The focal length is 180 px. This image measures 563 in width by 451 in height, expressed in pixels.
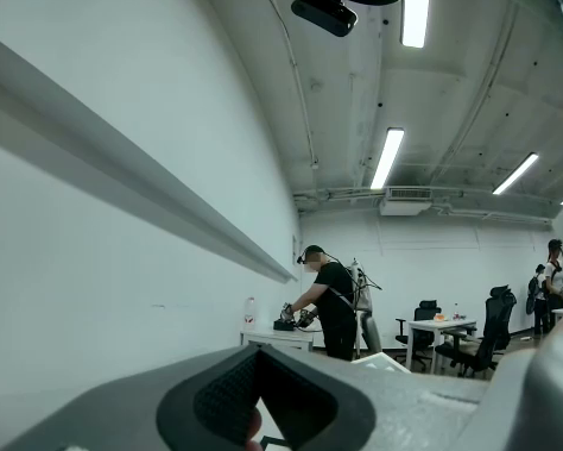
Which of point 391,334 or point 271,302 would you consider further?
point 391,334

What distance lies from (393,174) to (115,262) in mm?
4025

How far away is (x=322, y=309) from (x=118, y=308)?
1399mm

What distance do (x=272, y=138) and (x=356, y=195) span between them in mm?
2039

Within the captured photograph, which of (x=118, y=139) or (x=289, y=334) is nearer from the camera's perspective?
(x=118, y=139)

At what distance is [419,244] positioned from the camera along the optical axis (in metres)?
3.38

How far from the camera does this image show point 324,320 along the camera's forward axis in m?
1.36

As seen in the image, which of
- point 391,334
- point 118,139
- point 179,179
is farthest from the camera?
point 391,334

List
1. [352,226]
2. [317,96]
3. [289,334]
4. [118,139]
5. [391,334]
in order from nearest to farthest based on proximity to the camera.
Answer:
1. [118,139]
2. [289,334]
3. [317,96]
4. [391,334]
5. [352,226]

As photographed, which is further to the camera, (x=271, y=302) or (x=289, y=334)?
(x=271, y=302)

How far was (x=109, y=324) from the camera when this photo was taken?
36.5 cm

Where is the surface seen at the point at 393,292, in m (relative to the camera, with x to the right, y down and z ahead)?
(2.240, 1.222, 3.131)

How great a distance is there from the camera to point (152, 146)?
49.7 cm

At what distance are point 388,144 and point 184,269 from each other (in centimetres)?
244.3

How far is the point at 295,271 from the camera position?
3149 millimetres

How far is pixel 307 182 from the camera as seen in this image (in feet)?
10.63

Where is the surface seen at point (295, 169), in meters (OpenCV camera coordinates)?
(0.230, -0.913, 2.941)

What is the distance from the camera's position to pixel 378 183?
265.3 centimetres

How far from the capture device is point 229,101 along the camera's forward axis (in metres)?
1.14

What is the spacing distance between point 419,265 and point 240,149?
3.93 meters

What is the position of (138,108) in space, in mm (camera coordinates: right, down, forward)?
(-448, -409, 441)

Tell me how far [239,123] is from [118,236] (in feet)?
3.82

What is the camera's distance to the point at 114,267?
437 mm
